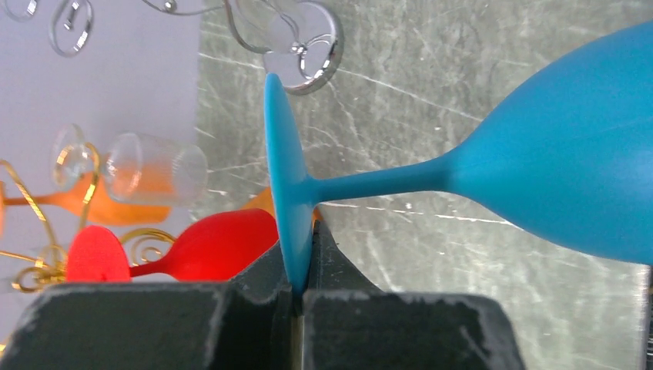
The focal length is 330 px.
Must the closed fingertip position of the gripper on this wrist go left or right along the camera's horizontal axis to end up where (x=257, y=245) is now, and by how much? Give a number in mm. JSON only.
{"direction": "left", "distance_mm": 60}

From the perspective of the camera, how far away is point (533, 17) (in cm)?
39.1

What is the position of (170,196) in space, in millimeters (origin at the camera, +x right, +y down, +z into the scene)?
(-151, 9, 322)

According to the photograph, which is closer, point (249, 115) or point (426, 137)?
point (426, 137)

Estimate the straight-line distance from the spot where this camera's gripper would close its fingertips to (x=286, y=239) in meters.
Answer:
0.063

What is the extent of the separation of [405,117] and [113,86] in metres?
0.472

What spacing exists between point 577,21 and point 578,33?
1.4 cm

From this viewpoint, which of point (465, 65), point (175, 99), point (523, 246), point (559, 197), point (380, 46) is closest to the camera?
point (559, 197)

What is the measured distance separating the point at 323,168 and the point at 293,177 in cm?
43.5

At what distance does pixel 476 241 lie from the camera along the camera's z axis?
1.379 feet

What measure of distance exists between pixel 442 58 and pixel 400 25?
80 mm

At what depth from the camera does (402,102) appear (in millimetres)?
467

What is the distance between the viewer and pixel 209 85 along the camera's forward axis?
0.656 m

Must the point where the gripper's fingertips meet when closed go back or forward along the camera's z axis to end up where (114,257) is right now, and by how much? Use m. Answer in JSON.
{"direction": "forward", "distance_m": 0.070}

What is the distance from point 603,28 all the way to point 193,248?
1.577 feet

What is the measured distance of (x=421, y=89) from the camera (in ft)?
1.491

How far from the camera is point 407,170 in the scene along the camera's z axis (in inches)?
4.32

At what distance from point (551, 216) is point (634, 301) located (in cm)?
38.2

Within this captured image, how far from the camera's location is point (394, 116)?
47.3 centimetres

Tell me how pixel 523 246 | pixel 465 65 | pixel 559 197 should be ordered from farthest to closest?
1. pixel 465 65
2. pixel 523 246
3. pixel 559 197

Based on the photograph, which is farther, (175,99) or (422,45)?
(175,99)

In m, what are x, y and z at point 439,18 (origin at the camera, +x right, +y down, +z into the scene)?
(0.153, -0.226, 0.443)

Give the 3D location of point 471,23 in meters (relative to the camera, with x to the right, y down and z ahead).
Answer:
(0.188, -0.210, 0.423)

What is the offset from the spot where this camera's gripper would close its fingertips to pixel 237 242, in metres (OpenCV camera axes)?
(-0.076, 0.034, 0.161)

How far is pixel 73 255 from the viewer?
23.6cm

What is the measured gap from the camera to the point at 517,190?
9.3 cm

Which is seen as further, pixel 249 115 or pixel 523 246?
pixel 249 115
